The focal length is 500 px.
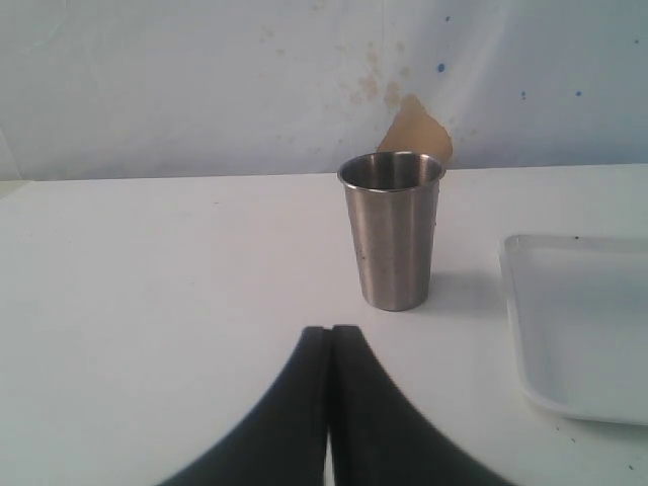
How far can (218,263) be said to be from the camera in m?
0.529

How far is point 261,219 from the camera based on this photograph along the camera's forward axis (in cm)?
61.5

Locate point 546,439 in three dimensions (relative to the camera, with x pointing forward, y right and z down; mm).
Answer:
(308, 137, 134)

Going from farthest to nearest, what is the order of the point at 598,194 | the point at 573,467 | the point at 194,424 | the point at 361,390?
the point at 598,194 > the point at 194,424 > the point at 573,467 > the point at 361,390

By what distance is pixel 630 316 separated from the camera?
1.293 feet

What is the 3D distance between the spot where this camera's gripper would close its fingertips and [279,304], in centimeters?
34.1

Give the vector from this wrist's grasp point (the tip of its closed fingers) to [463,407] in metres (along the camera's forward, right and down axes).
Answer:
(0.215, 0.092, 0.093)

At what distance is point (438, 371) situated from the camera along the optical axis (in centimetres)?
36.5

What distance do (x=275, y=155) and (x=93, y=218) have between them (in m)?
0.275

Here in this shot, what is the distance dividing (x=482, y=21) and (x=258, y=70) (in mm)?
308

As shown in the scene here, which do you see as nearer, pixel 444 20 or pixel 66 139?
pixel 444 20

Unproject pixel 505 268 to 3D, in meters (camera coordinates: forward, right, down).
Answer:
(0.460, 0.169, 0.044)

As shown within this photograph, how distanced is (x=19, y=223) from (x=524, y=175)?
670 millimetres

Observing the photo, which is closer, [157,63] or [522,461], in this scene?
[522,461]

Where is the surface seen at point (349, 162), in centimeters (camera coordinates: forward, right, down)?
(42.5, 2.4, -5.0)

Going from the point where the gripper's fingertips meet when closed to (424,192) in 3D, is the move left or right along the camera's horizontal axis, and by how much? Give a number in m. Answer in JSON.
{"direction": "right", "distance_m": 0.072}

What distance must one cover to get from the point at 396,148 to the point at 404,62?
12.5cm

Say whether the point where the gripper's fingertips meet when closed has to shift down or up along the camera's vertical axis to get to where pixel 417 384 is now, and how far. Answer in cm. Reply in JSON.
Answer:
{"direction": "down", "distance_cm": 8.5}

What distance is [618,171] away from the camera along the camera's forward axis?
651mm

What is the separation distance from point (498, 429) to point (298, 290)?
0.707ft

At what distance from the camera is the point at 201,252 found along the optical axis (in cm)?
55.4

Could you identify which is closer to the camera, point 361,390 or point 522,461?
point 361,390

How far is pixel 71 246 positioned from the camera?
1.944ft

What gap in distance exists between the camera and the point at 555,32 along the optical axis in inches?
25.30

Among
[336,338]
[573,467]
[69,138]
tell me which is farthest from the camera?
[69,138]

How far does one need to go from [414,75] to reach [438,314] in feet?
1.275

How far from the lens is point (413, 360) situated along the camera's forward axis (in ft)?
1.237
